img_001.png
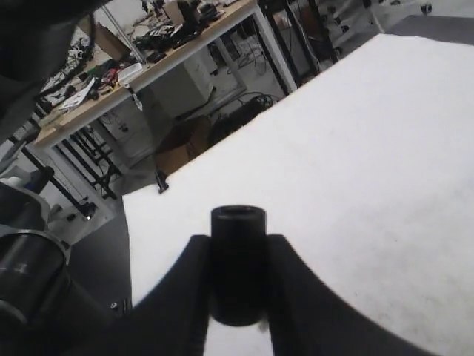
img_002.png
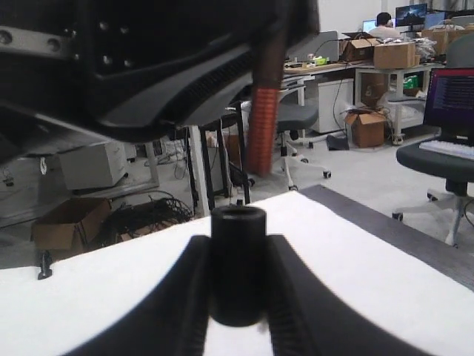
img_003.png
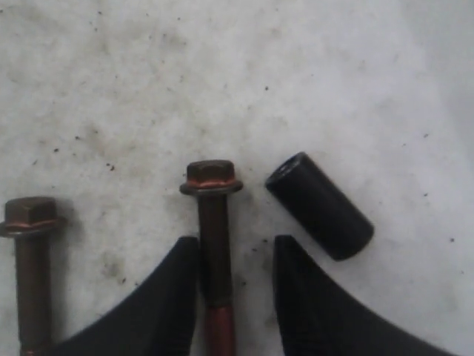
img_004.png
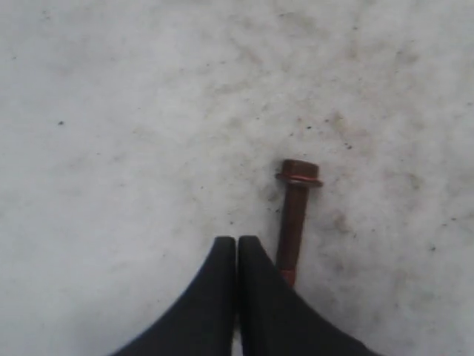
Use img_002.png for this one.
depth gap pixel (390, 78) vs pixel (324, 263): 2.7 meters
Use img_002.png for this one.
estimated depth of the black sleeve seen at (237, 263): 0.1 meters
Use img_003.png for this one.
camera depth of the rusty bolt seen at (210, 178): 0.1 meters
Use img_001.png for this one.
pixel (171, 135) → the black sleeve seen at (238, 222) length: 2.3 meters
